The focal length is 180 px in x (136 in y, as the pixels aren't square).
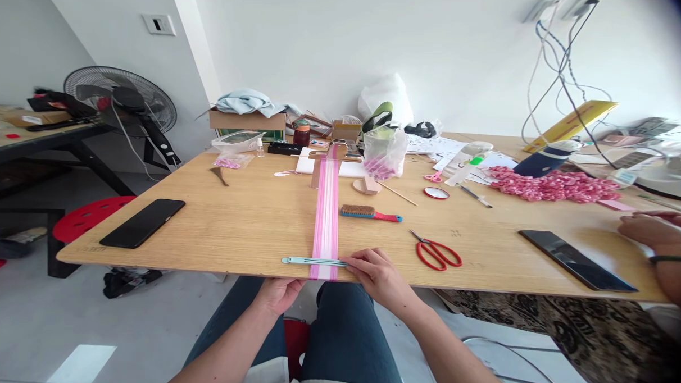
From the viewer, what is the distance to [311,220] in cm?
42.8

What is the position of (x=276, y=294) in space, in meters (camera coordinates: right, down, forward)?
(-0.113, 0.246, 0.294)

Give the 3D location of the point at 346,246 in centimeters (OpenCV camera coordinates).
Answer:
(1.2, 16.1, 39.4)

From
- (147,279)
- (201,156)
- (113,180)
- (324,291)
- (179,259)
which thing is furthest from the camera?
(113,180)

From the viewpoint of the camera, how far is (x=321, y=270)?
32.7cm

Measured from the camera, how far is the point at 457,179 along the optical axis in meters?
0.721

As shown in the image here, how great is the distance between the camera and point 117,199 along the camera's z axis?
2.379ft

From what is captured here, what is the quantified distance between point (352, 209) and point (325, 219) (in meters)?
0.097

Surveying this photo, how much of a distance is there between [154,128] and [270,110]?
0.667m

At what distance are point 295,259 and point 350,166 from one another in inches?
19.19

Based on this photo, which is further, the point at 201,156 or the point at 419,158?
the point at 419,158

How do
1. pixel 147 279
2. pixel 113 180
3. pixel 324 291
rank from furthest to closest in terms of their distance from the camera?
pixel 113 180, pixel 147 279, pixel 324 291

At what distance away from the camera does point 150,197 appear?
377 mm

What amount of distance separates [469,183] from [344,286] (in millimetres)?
651

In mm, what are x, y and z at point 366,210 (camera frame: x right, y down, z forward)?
(61, 63, 465)

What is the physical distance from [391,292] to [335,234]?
15.1 cm

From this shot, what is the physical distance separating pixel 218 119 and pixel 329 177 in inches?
23.95

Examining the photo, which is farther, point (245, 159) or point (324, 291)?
point (245, 159)

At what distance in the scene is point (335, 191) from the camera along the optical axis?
0.434 meters

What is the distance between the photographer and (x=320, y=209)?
40.0cm

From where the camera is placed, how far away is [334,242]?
36.6cm

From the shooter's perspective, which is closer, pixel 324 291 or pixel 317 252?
pixel 317 252

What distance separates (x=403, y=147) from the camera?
60.0 cm
